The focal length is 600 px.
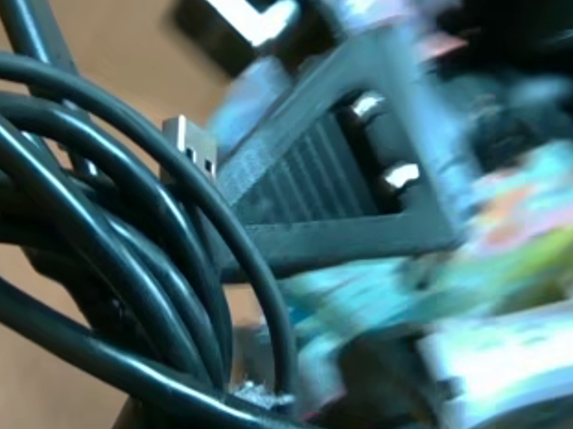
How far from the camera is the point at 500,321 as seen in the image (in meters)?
0.445

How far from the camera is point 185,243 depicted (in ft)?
0.292

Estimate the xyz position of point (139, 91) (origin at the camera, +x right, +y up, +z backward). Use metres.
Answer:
(-0.210, 0.175, -0.829)

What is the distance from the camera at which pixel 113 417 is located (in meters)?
0.441

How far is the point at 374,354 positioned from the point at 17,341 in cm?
26.6

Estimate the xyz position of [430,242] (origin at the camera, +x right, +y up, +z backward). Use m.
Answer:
(0.038, -0.007, -0.168)

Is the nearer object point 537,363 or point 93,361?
point 93,361

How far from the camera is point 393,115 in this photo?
6.70 inches

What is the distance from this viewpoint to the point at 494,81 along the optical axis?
0.254 m

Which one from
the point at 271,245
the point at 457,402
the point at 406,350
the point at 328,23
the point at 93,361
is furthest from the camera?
the point at 406,350

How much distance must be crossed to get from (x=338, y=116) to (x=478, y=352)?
0.994 feet

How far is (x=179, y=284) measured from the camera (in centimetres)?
8.6

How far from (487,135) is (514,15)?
45 mm

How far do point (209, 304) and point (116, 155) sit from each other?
0.089ft

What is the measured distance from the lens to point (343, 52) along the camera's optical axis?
6.66 inches

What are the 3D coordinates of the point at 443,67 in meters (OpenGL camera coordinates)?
(0.062, 0.060, -0.254)

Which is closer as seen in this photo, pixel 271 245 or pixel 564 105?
pixel 271 245

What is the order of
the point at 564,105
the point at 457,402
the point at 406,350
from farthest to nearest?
1. the point at 406,350
2. the point at 457,402
3. the point at 564,105

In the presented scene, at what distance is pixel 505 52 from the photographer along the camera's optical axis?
0.818 feet

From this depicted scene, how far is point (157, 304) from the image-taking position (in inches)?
3.10

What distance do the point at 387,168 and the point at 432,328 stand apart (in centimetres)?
29.8

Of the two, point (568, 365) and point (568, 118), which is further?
point (568, 365)

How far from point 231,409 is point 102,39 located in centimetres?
76.7
